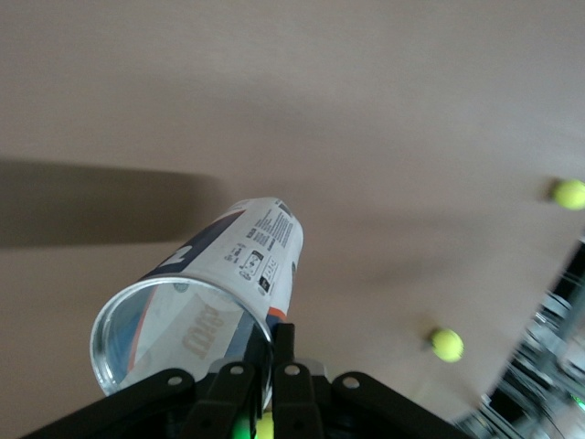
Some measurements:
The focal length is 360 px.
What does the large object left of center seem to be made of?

Clear plastic, with a printed label

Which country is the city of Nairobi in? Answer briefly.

Kenya

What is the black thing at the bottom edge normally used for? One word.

Gripping

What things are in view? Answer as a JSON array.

["clear cylindrical container with a printed label", "yellow-green balls", "black gripper", "metallic equipment"]

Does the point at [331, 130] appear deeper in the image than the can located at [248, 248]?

Yes.

